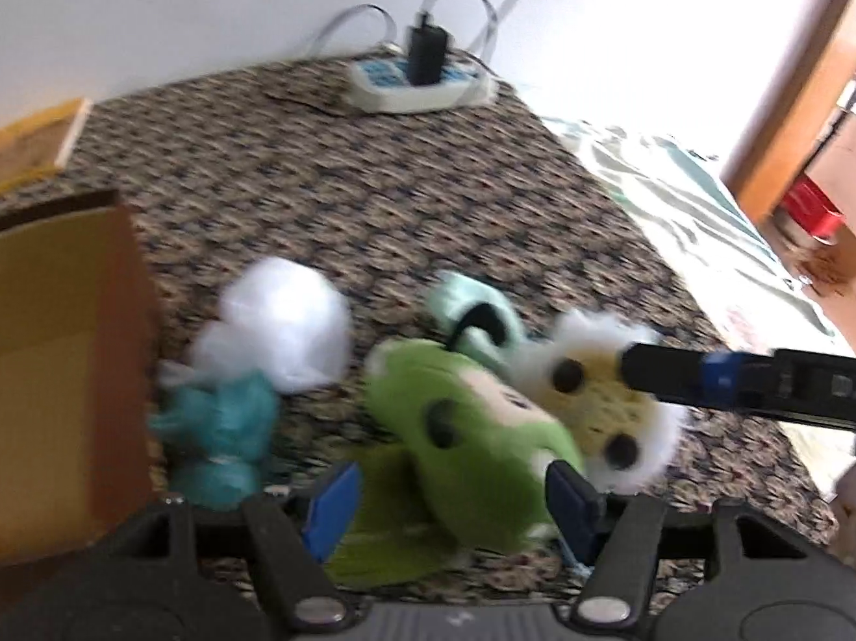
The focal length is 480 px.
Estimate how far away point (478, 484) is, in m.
0.206
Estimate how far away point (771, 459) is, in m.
0.322
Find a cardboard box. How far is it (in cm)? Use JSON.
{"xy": [86, 300], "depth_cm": 25.8}
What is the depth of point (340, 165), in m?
0.428
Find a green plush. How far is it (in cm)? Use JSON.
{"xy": [461, 481], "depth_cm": 20.8}
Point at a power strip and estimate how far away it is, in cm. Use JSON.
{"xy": [378, 86], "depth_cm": 47.7}
